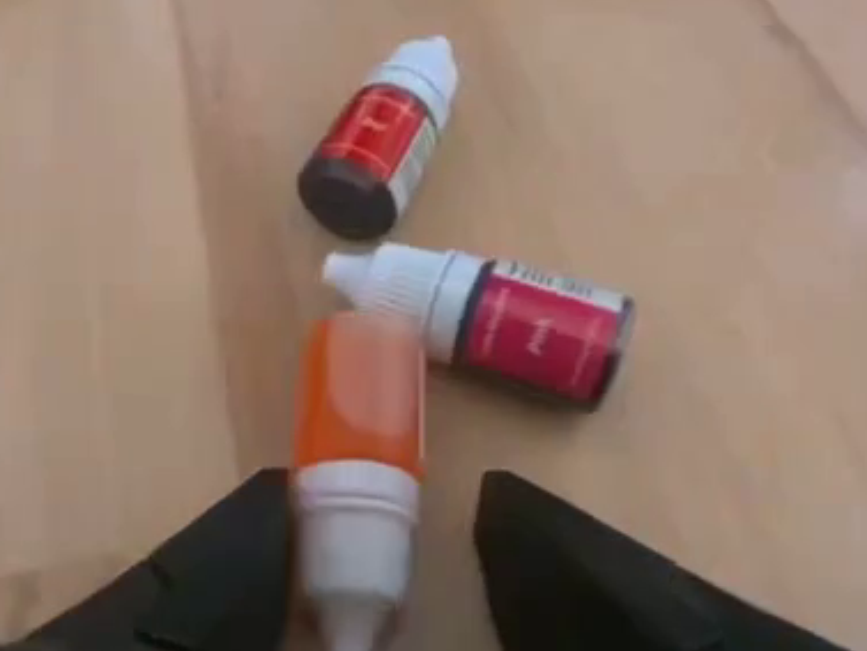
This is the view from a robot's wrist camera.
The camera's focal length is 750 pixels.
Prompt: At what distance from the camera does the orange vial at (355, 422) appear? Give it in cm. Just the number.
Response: 9.6

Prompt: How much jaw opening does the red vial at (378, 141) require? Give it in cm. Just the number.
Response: 1.7

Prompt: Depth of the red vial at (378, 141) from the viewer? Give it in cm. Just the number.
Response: 12.3

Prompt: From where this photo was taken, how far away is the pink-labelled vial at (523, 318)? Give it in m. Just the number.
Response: 0.106

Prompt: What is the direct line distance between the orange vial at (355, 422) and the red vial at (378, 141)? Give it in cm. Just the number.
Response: 5.2

